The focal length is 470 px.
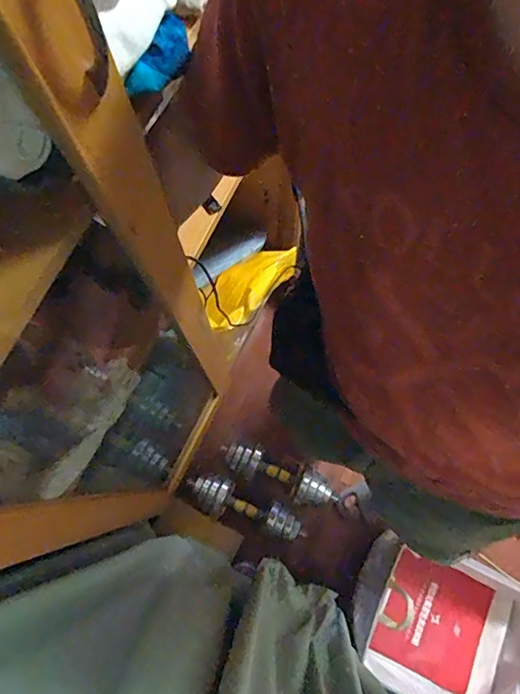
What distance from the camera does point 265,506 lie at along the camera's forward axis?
142.8 centimetres

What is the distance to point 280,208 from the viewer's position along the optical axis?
1.29 m

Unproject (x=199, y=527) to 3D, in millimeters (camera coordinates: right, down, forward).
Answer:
(-173, 519, 1363)

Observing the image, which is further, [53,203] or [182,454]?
[182,454]

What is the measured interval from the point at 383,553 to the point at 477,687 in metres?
0.43

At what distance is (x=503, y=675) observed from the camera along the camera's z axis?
1296 millimetres

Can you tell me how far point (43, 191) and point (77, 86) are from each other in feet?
0.39

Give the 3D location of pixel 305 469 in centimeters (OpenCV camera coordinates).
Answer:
(14.2, 38.1, 146.4)

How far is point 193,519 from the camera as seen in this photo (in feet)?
4.48

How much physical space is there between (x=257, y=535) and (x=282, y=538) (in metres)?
0.07

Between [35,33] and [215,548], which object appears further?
[215,548]

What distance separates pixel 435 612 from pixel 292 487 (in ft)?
1.88

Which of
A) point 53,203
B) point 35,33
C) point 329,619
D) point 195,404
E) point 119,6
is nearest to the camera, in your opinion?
point 35,33

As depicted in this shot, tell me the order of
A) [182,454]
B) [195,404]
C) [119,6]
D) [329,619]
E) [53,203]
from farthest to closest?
[195,404] > [182,454] > [329,619] > [53,203] > [119,6]

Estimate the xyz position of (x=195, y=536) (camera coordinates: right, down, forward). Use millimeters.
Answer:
(-183, 539, 1350)

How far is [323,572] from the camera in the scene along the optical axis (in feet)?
4.44

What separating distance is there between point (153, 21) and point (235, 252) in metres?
0.83

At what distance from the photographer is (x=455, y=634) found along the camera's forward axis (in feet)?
4.56

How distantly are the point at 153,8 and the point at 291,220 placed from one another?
93.7cm

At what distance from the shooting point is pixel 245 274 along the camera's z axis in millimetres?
1110

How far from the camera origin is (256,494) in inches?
56.48

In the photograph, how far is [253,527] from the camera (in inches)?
54.95

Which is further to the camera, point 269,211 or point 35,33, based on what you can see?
point 269,211
